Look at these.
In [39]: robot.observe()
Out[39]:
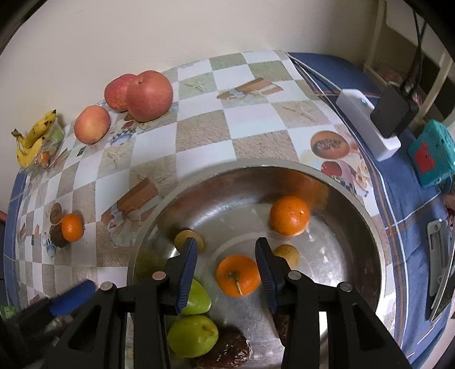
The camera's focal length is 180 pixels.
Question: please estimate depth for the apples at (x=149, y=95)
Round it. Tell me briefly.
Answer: About 20 cm.

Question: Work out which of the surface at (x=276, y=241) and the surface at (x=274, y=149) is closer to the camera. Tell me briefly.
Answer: The surface at (x=276, y=241) is the nearer one.

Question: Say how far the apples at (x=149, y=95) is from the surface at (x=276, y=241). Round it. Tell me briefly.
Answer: Just about 24 cm.

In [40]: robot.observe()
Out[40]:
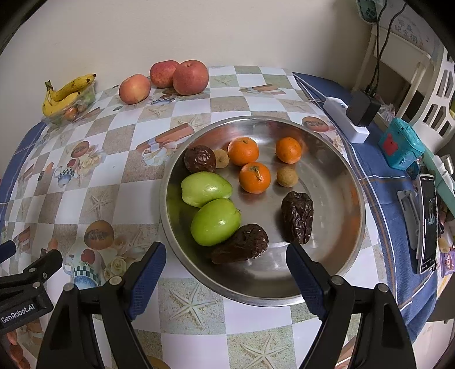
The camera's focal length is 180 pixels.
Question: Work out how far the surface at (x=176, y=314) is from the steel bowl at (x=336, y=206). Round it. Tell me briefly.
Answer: Best guess: 22 cm.

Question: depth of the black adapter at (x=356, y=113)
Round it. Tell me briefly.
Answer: Around 24 cm.

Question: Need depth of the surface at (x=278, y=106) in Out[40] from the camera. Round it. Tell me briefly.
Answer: I'd estimate 29 cm.

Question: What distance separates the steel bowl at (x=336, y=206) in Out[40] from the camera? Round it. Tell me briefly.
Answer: It's about 19 cm away.

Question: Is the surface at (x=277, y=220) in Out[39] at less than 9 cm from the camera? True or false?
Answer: false

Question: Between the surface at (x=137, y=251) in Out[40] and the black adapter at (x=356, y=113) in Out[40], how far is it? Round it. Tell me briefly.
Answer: Estimated: 40 cm.

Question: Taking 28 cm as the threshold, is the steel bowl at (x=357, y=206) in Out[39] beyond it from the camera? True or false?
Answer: false

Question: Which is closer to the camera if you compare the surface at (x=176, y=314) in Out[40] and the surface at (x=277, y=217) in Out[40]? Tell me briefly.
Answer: The closer one is the surface at (x=176, y=314) in Out[40].

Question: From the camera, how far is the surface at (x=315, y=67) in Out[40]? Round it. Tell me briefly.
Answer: Approximately 41 cm.

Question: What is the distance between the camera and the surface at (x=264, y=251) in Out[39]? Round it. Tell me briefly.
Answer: It's 10 cm away.

